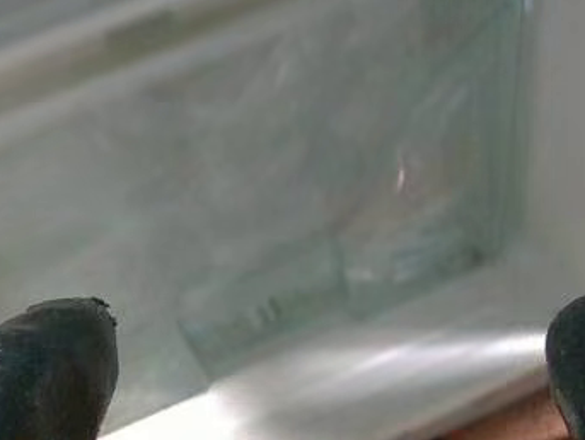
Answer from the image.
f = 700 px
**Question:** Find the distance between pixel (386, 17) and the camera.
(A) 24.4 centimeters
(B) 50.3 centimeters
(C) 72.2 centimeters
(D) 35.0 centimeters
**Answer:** (D) 35.0 centimeters

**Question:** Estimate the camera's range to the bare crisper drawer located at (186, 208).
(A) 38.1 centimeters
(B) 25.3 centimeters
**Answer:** (A) 38.1 centimeters

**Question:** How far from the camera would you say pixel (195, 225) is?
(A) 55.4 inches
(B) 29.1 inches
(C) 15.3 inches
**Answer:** (C) 15.3 inches

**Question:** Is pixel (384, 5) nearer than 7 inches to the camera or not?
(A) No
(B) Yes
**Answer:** (A) No

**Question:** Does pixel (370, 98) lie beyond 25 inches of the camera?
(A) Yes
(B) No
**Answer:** (B) No

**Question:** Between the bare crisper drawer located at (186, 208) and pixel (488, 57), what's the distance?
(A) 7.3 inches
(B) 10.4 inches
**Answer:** (A) 7.3 inches

